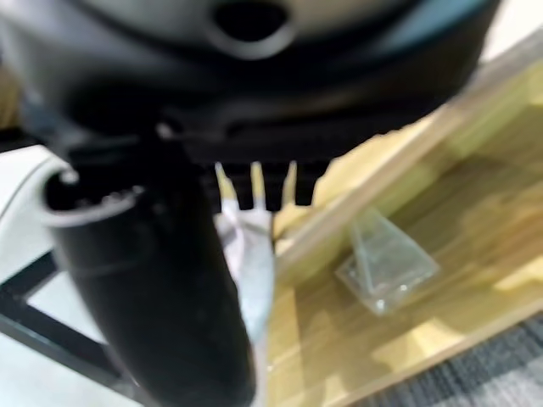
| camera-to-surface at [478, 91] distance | 132mm. |
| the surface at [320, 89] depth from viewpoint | 46mm. |
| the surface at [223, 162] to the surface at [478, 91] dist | 147mm. |
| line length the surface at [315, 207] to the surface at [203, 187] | 120mm. |
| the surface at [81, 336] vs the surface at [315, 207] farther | The surface at [81, 336]. |
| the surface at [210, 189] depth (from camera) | 148mm. |
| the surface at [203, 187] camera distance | 63mm. |
